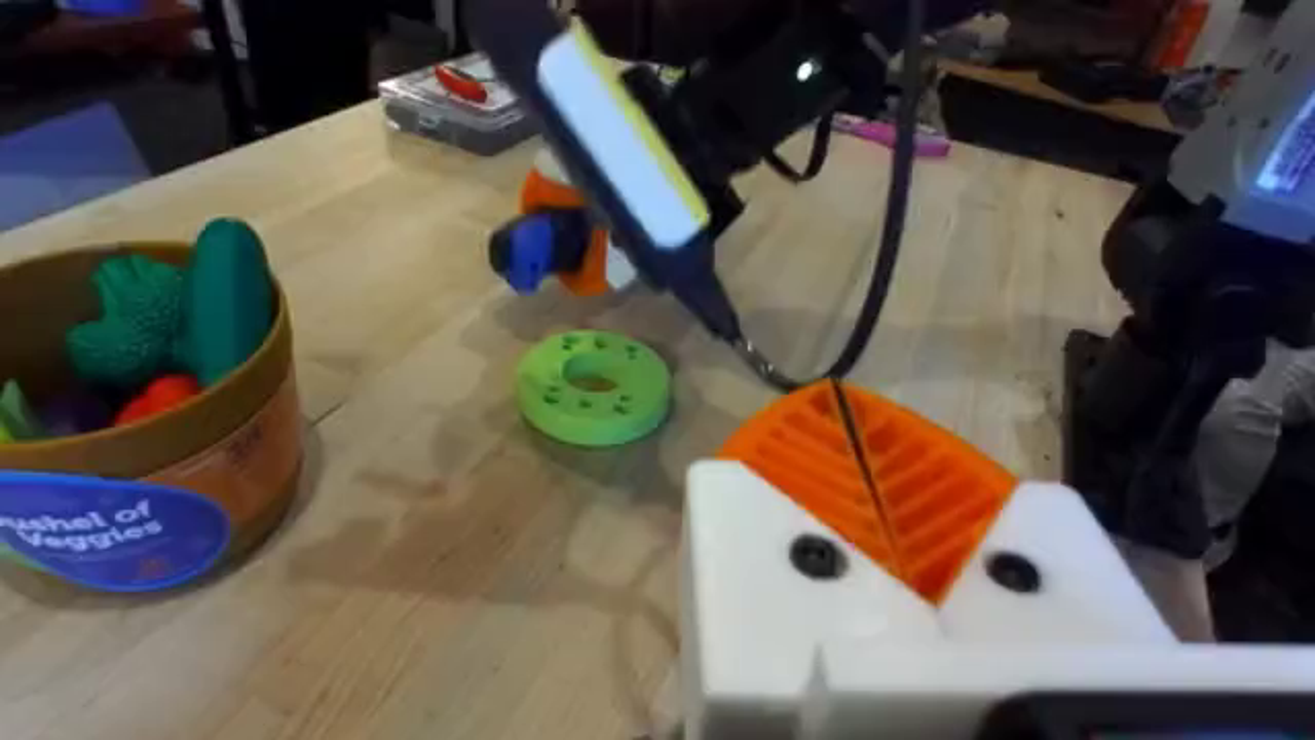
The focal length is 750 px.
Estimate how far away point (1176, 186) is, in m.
0.371
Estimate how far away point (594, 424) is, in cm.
40.3
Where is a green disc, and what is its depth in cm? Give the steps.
Pixel: (590, 377)
Opposite edges: (516, 388), (668, 388)
Size in the image = 668 - 516 = 152 px
Actual size ≈ 8.6 cm
Depth = focal length * actual size / size in the image = 750 * 8.6 / 152 = 42.4 cm
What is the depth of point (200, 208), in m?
0.580
